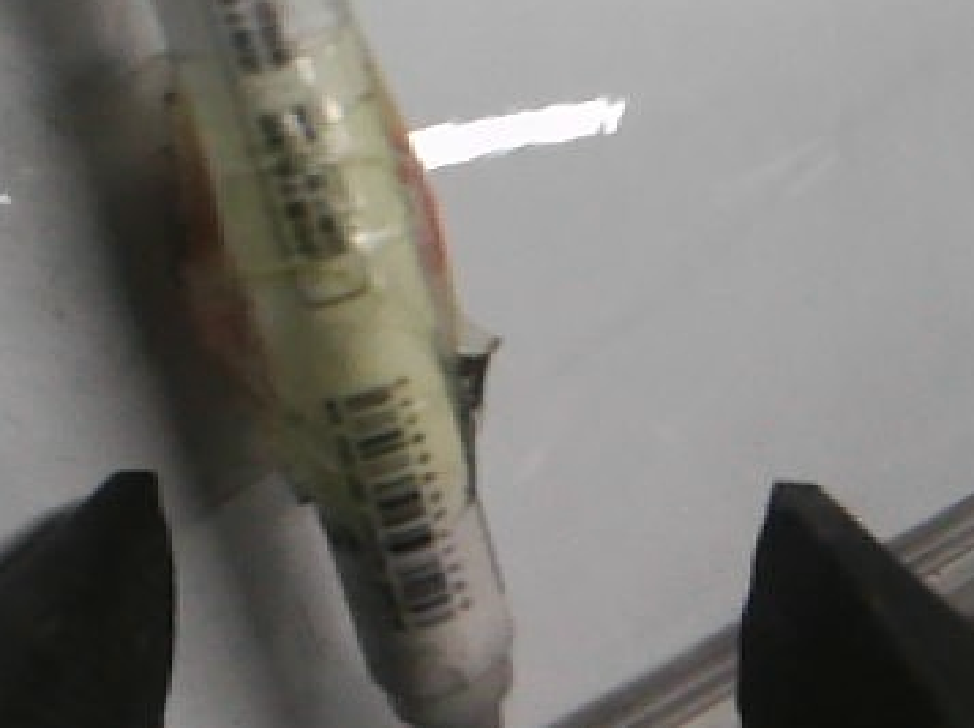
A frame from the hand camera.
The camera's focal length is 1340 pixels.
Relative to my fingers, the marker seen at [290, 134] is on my left.
